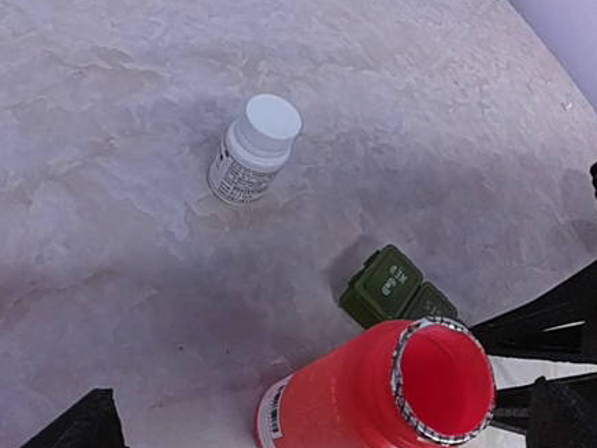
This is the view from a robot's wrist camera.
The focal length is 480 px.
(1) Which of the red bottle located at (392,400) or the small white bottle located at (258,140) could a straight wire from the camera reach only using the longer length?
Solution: The small white bottle
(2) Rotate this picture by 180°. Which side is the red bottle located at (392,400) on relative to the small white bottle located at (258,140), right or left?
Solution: Left
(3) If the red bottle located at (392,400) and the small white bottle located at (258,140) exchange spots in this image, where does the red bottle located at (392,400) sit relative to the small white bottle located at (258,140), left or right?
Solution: Left
